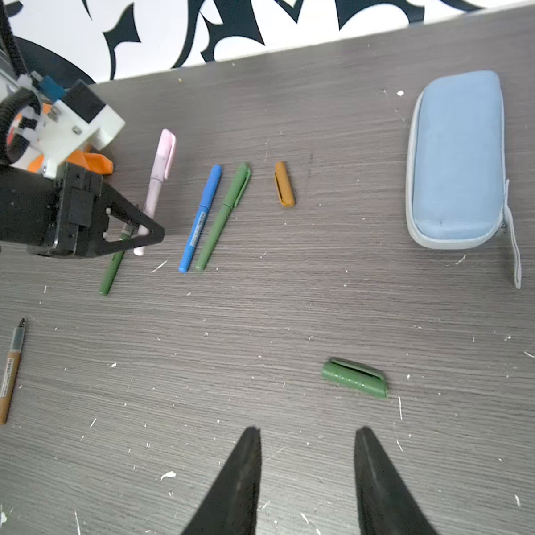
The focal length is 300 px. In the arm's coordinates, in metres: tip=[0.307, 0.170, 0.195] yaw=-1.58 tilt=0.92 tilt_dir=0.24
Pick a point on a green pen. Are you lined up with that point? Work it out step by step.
Green pen: at (243, 173)
Spot straight below the gripper: (373, 421)
Offset right in the image: about -0.133 m
Offset up in the image: about 0.265 m
Image right, in the arm's axes = (cos(yaw), sin(yaw)) = (cos(-1.58), sin(-1.58)) = (-0.009, -1.000)
Image up, in the arm's axes = (-sin(yaw), cos(yaw)) = (1.000, -0.009)
Move = offset right * image right + offset up * image up = -0.133 * (-0.009, -1.000) + 0.265 * (1.000, -0.009) = (0.266, 0.131) m
New position = tip + move = (0.307, 0.170) + (0.266, 0.131) = (0.573, 0.301) m
Length of the move = sqrt(0.266^2 + 0.131^2) = 0.297 m
Lined up (within 0.02 m)? 0.297 >= 0.02, so no
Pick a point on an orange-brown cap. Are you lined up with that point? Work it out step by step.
Orange-brown cap: at (281, 179)
Spot straight below the gripper: (373, 421)
Offset right in the image: about -0.082 m
Offset up in the image: about 0.244 m
Image right, in the arm's axes = (cos(yaw), sin(yaw)) = (cos(-1.58), sin(-1.58)) = (-0.009, -1.000)
Image up, in the arm's axes = (-sin(yaw), cos(yaw)) = (1.000, -0.009)
Move = offset right * image right + offset up * image up = -0.082 * (-0.009, -1.000) + 0.244 * (1.000, -0.009) = (0.245, 0.080) m
New position = tip + move = (0.307, 0.170) + (0.245, 0.080) = (0.552, 0.250) m
Length of the move = sqrt(0.245^2 + 0.080^2) = 0.258 m
Lined up (within 0.02 m)? 0.258 >= 0.02, so no
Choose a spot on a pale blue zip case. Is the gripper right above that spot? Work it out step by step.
Pale blue zip case: at (457, 184)
Spot straight below the gripper: (373, 421)
Offset right in the image: about 0.094 m
Offset up in the image: about 0.177 m
Image right, in the arm's axes = (cos(yaw), sin(yaw)) = (cos(-1.58), sin(-1.58)) = (-0.009, -1.000)
Image up, in the arm's axes = (-sin(yaw), cos(yaw)) = (1.000, -0.009)
Move = offset right * image right + offset up * image up = 0.094 * (-0.009, -1.000) + 0.177 * (1.000, -0.009) = (0.176, -0.096) m
New position = tip + move = (0.307, 0.170) + (0.176, -0.096) = (0.483, 0.074) m
Length of the move = sqrt(0.176^2 + (-0.096)^2) = 0.200 m
Lined up (within 0.02 m)? 0.200 >= 0.02, so no
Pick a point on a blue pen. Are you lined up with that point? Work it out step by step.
Blue pen: at (213, 179)
Spot straight below the gripper: (373, 421)
Offset right in the image: about -0.175 m
Offset up in the image: about 0.265 m
Image right, in the arm's axes = (cos(yaw), sin(yaw)) = (cos(-1.58), sin(-1.58)) = (-0.009, -1.000)
Image up, in the arm's axes = (-sin(yaw), cos(yaw)) = (1.000, -0.009)
Move = offset right * image right + offset up * image up = -0.175 * (-0.009, -1.000) + 0.265 * (1.000, -0.009) = (0.267, 0.173) m
New position = tip + move = (0.307, 0.170) + (0.267, 0.173) = (0.574, 0.343) m
Length of the move = sqrt(0.267^2 + 0.173^2) = 0.318 m
Lined up (within 0.02 m)? 0.318 >= 0.02, so no
